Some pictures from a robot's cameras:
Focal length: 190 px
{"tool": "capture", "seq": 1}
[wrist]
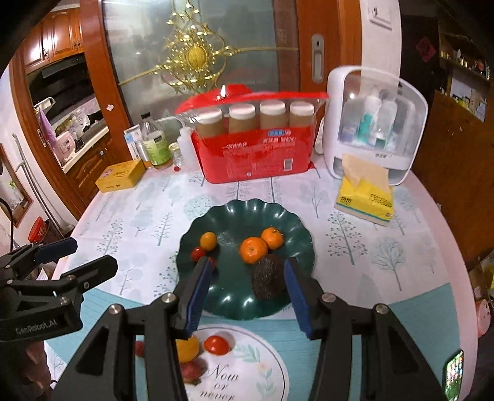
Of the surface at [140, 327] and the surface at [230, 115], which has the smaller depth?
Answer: the surface at [140, 327]
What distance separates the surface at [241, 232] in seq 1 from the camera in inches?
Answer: 14.5 inches
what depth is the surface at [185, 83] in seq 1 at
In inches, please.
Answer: 18.4 inches
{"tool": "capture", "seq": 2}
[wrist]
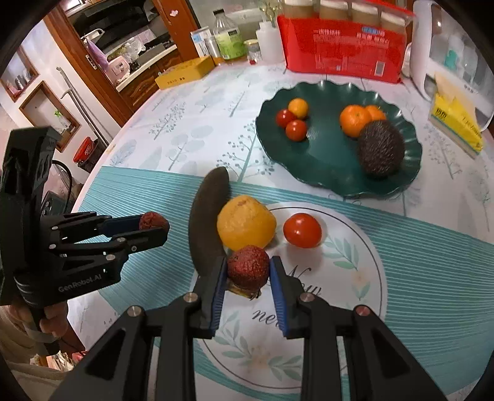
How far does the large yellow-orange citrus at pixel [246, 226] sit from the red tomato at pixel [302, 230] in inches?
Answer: 2.0 inches
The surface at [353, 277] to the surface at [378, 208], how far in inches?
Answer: 3.3 inches
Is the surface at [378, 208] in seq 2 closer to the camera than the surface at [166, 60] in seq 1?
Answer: yes
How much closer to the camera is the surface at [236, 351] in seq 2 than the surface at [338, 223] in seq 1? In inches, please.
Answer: 8.6 inches
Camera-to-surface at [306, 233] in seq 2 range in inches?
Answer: 6.4 inches
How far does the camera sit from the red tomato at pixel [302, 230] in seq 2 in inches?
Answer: 6.4 inches
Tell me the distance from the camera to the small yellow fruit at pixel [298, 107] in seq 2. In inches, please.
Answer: 9.2 inches
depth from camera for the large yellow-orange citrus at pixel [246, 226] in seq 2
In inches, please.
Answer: 6.0 inches
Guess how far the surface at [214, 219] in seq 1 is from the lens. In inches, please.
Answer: 15.1 inches
